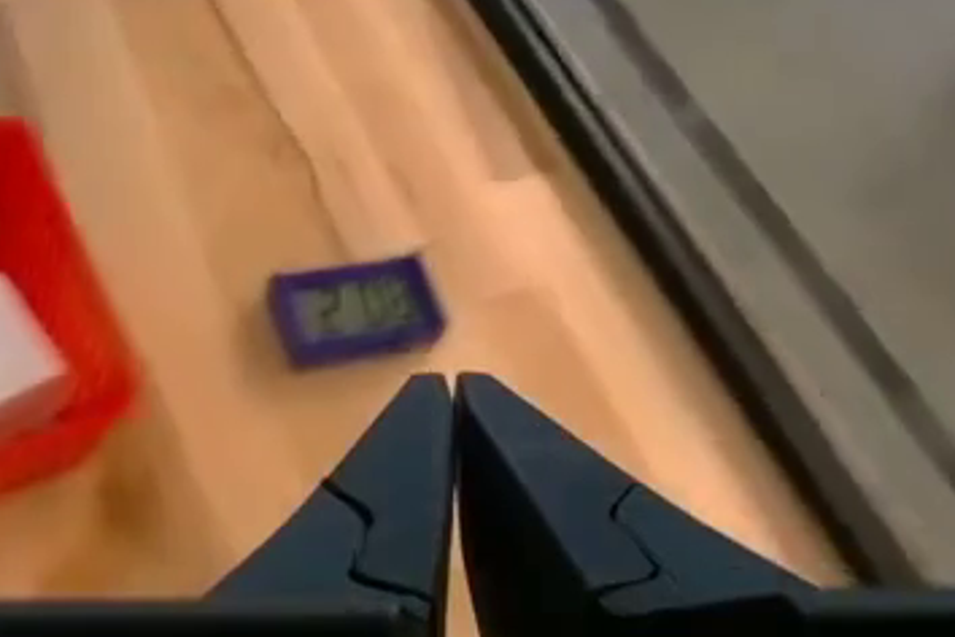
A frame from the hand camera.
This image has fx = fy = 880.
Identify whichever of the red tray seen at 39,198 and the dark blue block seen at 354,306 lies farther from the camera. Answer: dark blue block
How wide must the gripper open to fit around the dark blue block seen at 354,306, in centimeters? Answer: 3.5
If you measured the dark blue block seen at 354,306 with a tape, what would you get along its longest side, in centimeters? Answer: 6.4
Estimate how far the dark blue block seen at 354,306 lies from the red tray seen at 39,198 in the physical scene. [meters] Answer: 0.118
